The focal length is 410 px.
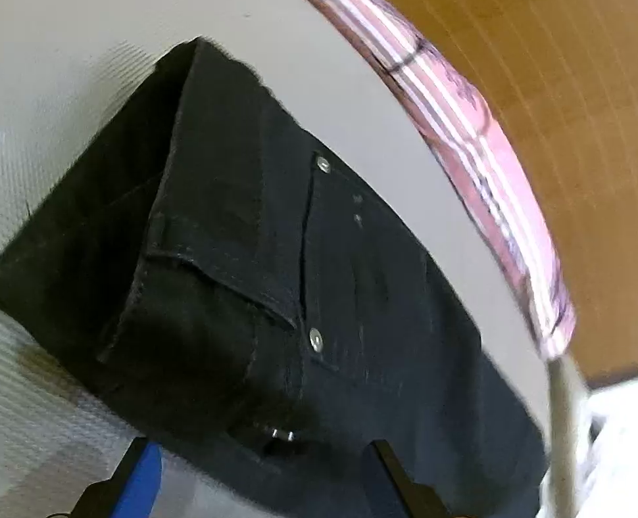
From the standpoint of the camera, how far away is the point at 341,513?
0.199 m

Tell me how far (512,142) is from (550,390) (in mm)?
610

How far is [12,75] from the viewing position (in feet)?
0.493

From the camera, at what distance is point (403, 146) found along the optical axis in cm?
47.6

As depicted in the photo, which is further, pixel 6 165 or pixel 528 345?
pixel 528 345

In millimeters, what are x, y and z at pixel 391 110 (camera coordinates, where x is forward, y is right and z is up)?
(488, 95, 190)

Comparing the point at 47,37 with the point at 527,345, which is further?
the point at 527,345

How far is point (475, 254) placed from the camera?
567mm

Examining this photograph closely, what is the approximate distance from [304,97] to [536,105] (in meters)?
0.514

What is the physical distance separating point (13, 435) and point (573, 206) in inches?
35.73

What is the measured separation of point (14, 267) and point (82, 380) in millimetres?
51

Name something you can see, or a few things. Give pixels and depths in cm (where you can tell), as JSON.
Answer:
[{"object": "pink striped sheet", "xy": [453, 112], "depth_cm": 51.0}, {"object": "wooden panel", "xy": [585, 27]}]

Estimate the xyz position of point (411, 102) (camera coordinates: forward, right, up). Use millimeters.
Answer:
(514, 128, 214)

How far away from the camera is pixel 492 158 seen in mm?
545

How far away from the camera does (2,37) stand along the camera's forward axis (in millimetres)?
149

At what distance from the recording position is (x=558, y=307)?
72.9 cm

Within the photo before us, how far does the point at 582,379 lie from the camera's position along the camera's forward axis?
0.915 metres

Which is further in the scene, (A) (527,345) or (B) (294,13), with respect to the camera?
(A) (527,345)
